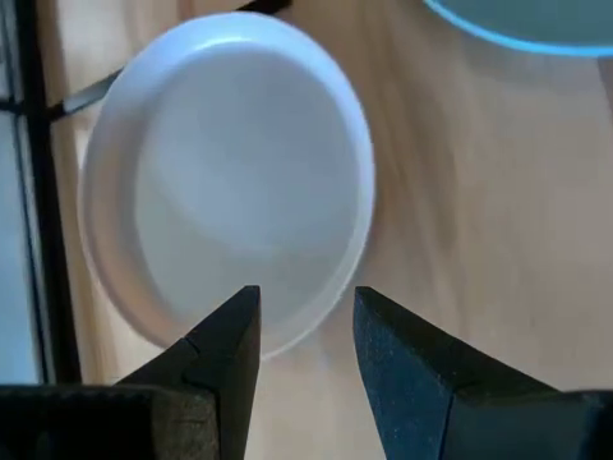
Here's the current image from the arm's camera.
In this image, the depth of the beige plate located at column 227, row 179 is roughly 24 centimetres.
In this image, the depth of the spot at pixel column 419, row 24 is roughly 20 centimetres.
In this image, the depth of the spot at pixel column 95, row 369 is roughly 27 centimetres.
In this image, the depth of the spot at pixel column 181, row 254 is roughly 25 centimetres.
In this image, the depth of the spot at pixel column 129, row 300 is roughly 25 centimetres.
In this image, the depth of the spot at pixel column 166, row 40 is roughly 23 centimetres.
